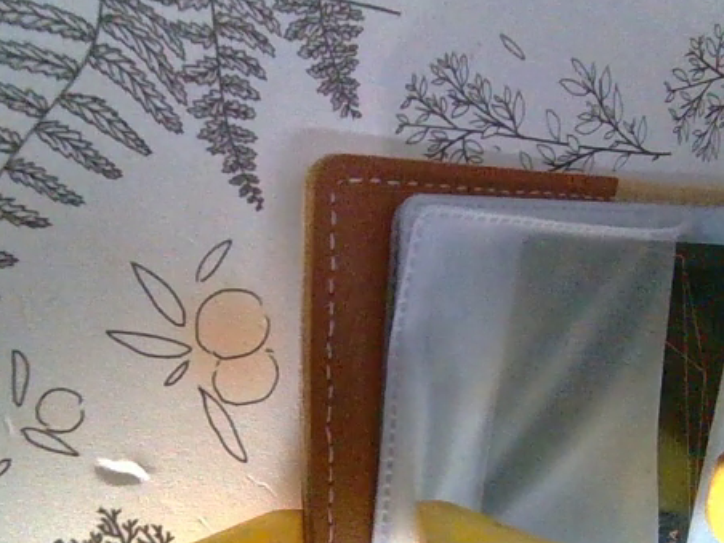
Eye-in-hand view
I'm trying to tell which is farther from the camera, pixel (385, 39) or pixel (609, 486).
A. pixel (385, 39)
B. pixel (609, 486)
B
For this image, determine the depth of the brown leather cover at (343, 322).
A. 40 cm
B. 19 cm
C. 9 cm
C
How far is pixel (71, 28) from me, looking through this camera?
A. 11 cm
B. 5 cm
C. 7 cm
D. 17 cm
C
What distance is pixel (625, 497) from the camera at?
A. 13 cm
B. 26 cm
A
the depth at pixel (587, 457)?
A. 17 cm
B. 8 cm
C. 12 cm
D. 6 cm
C
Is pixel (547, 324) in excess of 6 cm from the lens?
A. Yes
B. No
A
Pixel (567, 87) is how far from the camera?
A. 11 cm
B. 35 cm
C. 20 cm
A
